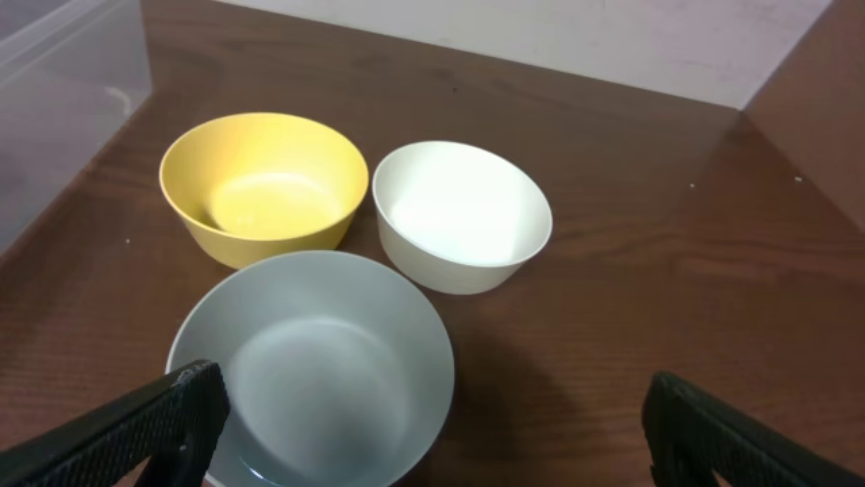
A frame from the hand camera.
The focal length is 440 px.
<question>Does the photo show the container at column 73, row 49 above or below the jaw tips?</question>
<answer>The container at column 73, row 49 appears above the jaw tips in the photo.</answer>
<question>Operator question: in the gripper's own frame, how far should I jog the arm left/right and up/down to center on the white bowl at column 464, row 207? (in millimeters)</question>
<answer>Shift 26 mm to the right and 46 mm down.</answer>
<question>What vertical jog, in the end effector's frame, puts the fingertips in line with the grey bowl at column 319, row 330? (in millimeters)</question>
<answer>In gripper coordinates, the vertical correction needed to align with the grey bowl at column 319, row 330 is 77 mm down.</answer>
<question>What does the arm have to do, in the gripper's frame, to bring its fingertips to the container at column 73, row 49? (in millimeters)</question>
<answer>In the tool frame, the offset from the fingertips to the container at column 73, row 49 is 205 mm to the left, 68 mm up and 200 mm forward.</answer>
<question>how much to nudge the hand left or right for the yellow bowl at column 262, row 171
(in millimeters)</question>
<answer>It comes to 122 mm to the left.</answer>
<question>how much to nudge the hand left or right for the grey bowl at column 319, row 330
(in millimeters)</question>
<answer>It comes to 62 mm to the left.</answer>
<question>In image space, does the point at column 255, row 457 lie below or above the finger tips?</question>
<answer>The point at column 255, row 457 appears below the finger tips in the photo.</answer>
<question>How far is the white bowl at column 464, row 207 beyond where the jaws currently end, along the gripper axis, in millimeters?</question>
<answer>About 248 mm.</answer>
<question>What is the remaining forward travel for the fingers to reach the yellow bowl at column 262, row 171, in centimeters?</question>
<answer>23.7 cm in the pointing direction.</answer>
